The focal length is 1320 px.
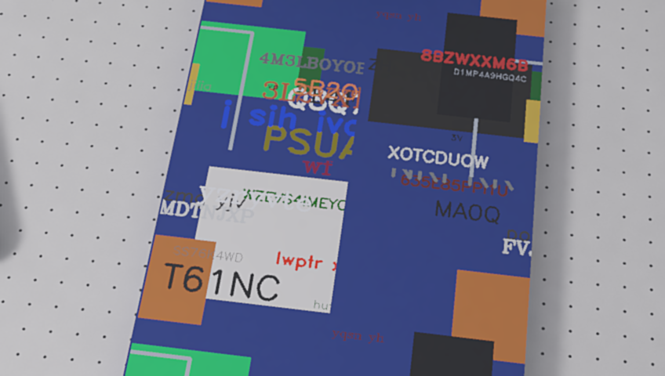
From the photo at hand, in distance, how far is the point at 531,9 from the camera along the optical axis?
52.7 centimetres

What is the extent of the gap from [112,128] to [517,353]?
0.18m

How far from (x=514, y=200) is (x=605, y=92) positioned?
6.8cm

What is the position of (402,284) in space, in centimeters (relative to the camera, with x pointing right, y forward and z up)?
(2.5, 46.8, -3.4)

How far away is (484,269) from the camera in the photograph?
0.47 metres

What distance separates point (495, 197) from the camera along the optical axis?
1.592 ft

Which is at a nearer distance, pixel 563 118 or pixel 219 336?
pixel 219 336

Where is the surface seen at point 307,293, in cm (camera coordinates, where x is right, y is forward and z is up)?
(-0.9, 46.6, -3.7)

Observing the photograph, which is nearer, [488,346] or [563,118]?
[488,346]

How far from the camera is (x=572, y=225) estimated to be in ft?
1.61

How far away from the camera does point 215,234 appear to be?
477 mm

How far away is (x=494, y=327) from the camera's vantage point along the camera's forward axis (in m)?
0.46

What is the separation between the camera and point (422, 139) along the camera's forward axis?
497 millimetres

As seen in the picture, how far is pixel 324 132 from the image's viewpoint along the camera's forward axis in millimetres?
498

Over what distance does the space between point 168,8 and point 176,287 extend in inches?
5.14

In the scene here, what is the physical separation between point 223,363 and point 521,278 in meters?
0.11

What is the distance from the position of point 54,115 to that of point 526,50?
0.608 feet

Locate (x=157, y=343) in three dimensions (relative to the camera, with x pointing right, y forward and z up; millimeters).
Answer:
(-60, 456, -54)

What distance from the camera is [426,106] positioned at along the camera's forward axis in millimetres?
504

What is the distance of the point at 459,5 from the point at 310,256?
0.13m
